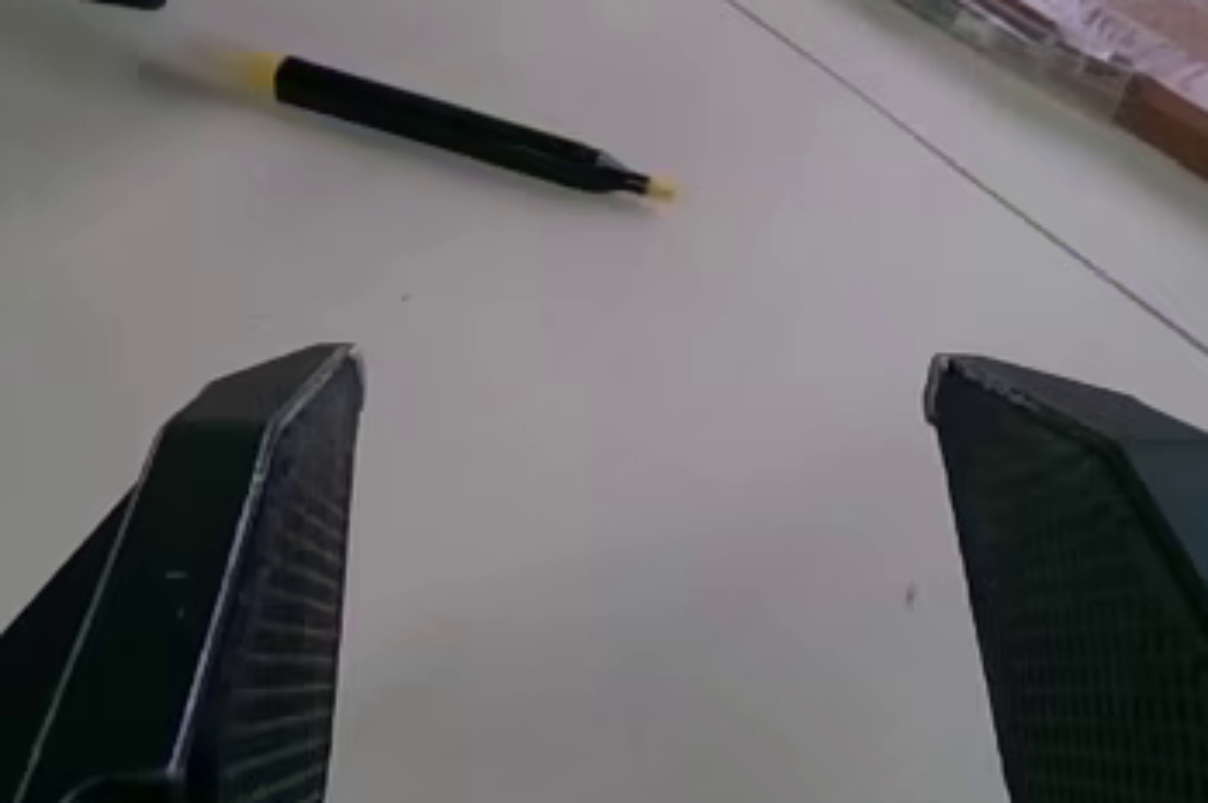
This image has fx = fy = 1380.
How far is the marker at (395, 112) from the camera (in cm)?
38.7
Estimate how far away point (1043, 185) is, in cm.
36.2
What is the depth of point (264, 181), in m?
0.35
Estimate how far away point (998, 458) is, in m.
0.09
